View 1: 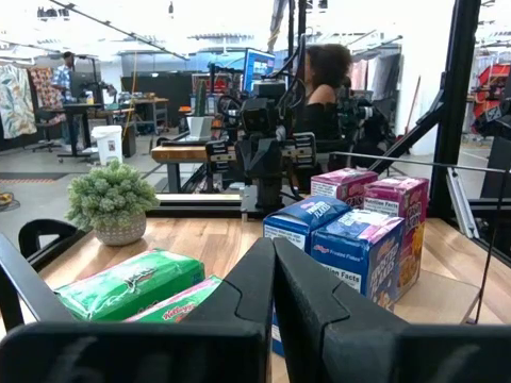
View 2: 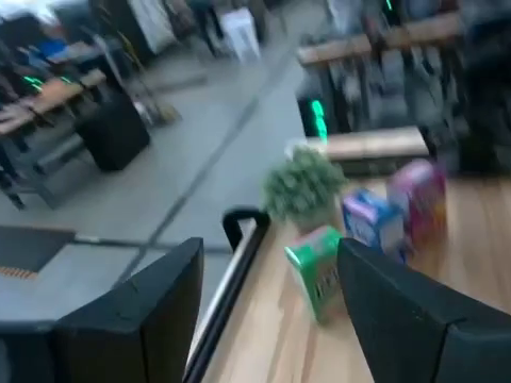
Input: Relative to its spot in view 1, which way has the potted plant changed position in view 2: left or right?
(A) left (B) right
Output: B
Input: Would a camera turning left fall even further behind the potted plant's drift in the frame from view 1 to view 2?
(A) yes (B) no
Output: A
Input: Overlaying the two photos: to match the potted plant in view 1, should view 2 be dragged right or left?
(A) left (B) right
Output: A
